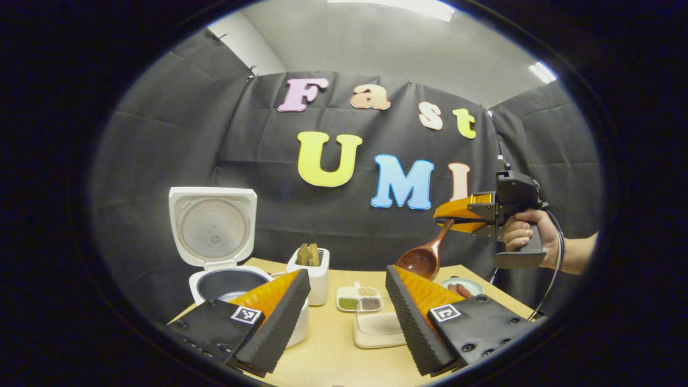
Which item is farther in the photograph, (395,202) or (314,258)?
(395,202)

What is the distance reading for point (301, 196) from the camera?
0.893 m

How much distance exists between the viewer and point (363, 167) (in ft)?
3.002

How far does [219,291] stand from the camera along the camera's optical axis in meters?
0.318

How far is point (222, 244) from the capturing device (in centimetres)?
39.2

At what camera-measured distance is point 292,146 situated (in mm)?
899

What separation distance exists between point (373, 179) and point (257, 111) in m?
0.900

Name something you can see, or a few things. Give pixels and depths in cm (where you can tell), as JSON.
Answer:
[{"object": "wooden spoon", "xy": [424, 257]}, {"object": "tabletop", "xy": [328, 349]}, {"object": "open rice cooker", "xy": [222, 257], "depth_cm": 39.4}]

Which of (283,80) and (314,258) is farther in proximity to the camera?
(283,80)

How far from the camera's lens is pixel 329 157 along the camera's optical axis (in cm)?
92.5

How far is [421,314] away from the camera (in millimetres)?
67

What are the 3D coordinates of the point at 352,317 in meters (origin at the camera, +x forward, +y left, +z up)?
(0.433, -0.023, -0.462)

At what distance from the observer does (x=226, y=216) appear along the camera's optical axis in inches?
15.28

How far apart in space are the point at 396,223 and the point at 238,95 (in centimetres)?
143.4

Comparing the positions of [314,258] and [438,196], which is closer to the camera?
[314,258]

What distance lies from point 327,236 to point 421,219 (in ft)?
1.791

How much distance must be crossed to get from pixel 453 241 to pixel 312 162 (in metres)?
1.019

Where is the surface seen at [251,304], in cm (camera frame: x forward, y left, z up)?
(7.5, 5.9, -7.8)
